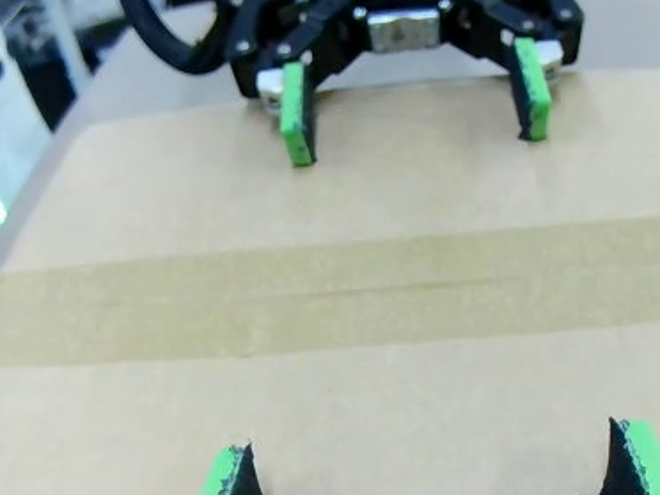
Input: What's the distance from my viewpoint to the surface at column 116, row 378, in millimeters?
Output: The camera is 181 millimeters from the surface at column 116, row 378.
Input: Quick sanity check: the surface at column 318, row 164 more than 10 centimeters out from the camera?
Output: yes
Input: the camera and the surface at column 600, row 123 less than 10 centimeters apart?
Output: no
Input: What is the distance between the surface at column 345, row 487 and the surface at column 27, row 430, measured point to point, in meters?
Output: Roughly 0.098 meters.
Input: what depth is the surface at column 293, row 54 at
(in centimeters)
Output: It's 25.9 centimeters away.
